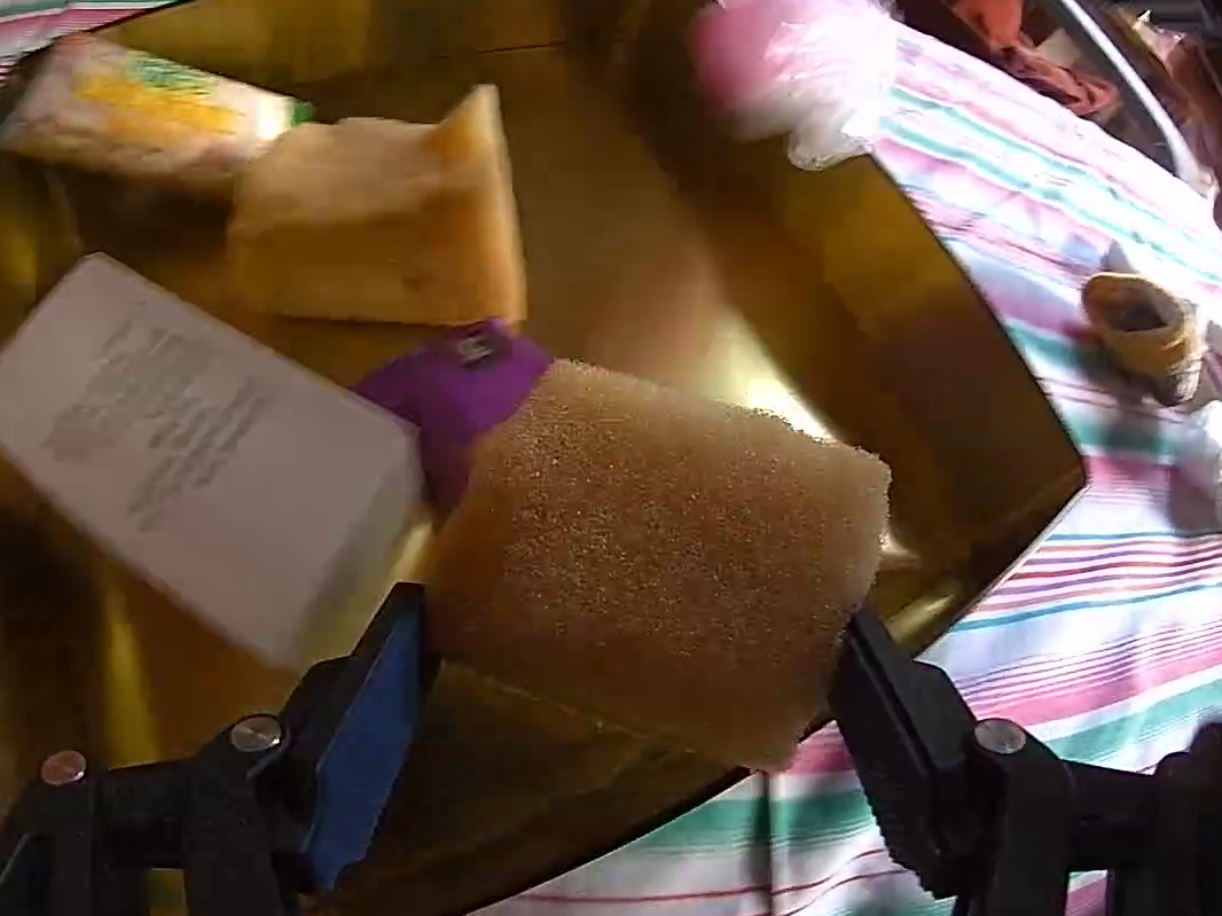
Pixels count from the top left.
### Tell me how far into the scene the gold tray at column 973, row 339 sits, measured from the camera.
about 20.2 cm

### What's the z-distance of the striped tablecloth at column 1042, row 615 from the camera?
about 20.6 cm

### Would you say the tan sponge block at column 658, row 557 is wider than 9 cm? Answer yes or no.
no

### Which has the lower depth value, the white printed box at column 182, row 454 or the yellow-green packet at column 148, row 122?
the white printed box

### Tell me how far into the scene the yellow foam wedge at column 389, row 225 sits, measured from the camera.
about 16.3 cm

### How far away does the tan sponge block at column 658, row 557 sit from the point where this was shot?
about 10.7 cm

